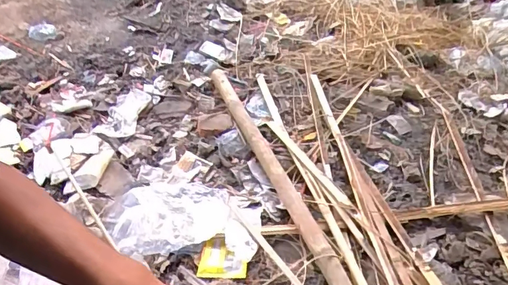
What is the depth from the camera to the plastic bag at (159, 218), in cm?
101.2
